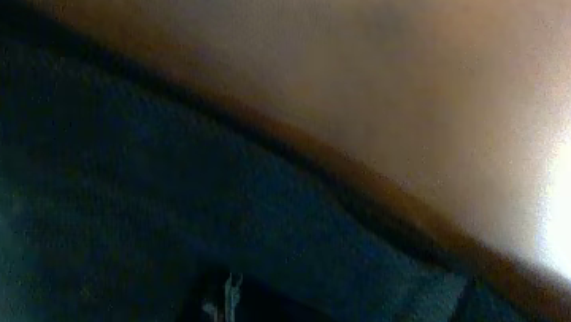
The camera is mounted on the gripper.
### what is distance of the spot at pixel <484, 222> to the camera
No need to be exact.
approx. 0.08 m

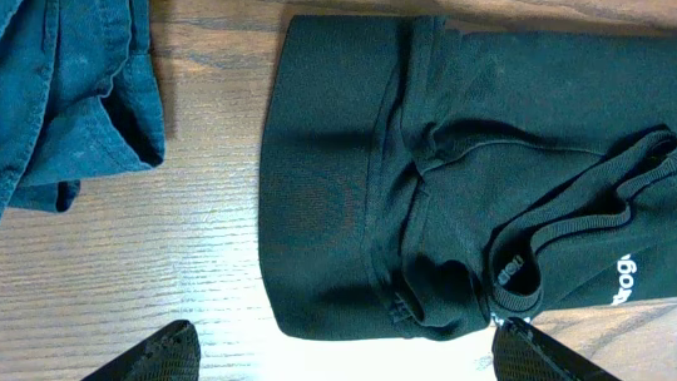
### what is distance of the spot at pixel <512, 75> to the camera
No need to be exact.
approx. 0.23 m

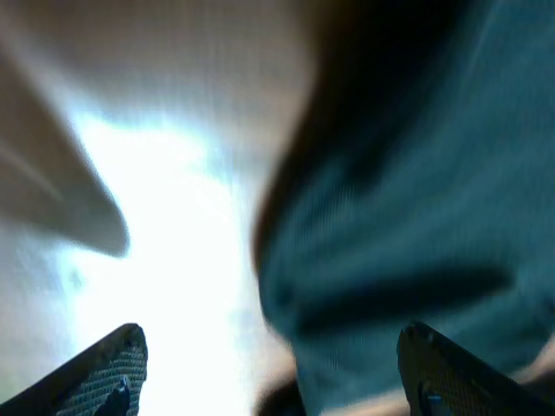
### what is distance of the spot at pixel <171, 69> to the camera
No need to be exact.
approx. 0.08 m

